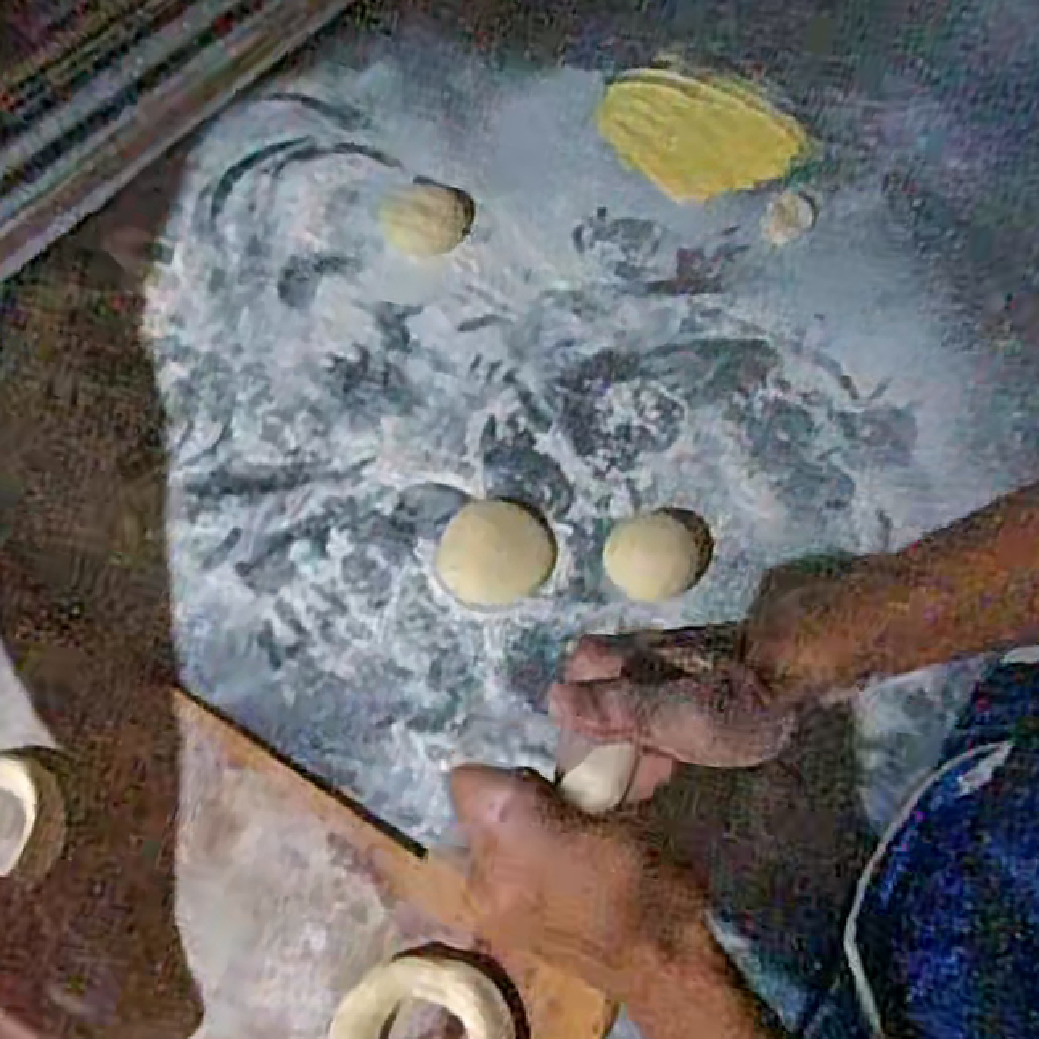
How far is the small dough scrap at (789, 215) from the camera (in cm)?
70.7
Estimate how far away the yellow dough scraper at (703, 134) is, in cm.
75.6
